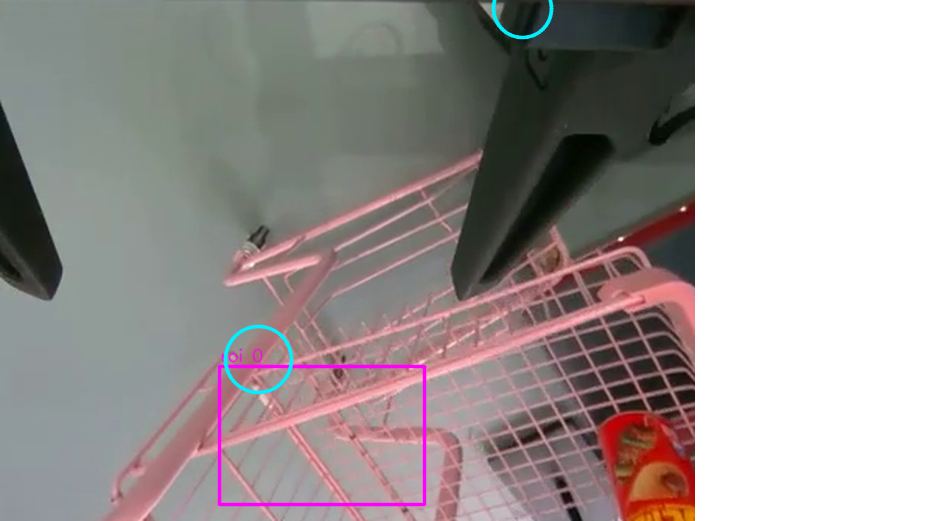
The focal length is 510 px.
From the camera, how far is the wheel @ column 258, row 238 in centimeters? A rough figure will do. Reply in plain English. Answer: 106 cm or so.
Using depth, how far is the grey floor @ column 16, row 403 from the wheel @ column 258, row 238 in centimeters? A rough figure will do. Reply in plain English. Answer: My estimate is 89 cm.
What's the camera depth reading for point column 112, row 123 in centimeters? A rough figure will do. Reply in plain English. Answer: Around 104 cm.
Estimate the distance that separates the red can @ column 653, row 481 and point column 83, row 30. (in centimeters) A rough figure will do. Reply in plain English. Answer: I'd say 116 cm.
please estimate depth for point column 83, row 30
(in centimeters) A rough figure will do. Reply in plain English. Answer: About 99 cm from the camera.
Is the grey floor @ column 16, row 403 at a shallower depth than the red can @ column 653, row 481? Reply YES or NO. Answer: NO
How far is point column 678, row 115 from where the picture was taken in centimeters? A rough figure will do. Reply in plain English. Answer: I'd say 98 cm.
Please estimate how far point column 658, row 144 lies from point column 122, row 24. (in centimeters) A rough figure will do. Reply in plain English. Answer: About 104 cm.
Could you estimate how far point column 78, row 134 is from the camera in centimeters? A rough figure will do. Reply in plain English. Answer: Estimated at 106 cm.
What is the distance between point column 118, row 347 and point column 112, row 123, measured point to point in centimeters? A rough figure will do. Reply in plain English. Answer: Best guess: 55 cm.
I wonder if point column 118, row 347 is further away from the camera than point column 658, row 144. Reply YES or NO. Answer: YES
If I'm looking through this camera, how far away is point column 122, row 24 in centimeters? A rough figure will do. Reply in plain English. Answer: I'd estimate 98 cm.
